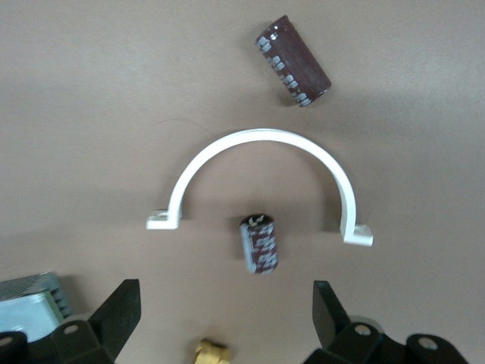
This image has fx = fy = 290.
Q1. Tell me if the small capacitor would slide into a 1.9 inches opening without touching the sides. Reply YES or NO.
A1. YES

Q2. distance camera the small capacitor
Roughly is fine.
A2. Close to 10 inches.

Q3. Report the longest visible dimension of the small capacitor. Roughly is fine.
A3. Best guess, 2 inches.

